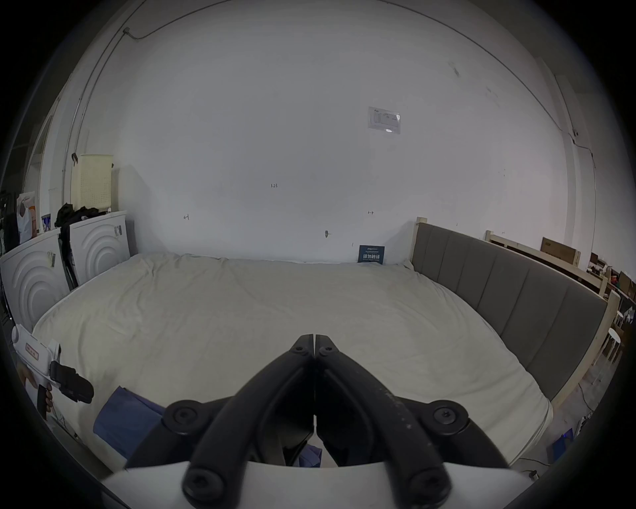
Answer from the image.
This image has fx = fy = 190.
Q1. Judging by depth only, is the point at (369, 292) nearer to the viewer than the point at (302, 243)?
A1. Yes

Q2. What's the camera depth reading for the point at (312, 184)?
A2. Approx. 109.2 cm

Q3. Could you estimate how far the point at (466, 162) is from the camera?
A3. Approx. 106.0 cm

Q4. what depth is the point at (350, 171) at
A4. Approx. 107.9 cm

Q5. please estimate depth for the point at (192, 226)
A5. Approx. 111.0 cm

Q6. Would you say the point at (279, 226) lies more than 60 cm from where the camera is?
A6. Yes

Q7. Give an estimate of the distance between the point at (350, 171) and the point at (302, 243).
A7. Approx. 54.5 cm

